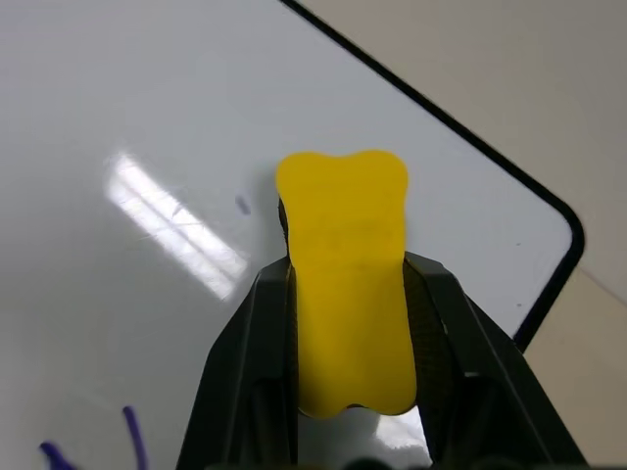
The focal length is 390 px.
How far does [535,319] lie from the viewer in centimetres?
11.7

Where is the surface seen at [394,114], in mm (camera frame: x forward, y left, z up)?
(138, -31, 43)

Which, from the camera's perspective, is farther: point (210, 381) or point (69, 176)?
point (69, 176)

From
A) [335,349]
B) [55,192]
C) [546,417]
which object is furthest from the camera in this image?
[55,192]

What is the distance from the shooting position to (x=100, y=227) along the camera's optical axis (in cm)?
11.7

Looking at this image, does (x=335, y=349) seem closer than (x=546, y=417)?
No

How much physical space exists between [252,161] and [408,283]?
68mm

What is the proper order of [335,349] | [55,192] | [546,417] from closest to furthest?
[546,417] → [335,349] → [55,192]

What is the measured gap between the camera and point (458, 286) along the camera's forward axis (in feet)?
0.255

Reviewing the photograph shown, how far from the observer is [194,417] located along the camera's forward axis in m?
0.059

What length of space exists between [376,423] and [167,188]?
9.4cm

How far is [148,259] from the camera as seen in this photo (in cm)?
11.6

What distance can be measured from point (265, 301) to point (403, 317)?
0.034 meters

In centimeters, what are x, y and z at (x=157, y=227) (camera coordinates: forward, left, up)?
(12.0, 4.7, 0.2)

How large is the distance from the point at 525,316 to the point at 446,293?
0.059 m

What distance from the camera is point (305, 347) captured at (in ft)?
0.285

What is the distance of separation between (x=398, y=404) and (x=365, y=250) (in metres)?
0.035

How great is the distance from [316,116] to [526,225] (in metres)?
0.080

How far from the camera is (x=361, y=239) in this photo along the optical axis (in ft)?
0.316

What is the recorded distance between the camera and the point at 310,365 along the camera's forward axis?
3.37 inches

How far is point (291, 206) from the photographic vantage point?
0.100 metres

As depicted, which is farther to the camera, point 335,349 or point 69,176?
point 69,176

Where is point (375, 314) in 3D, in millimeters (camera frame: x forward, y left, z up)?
(89, -15, -19)
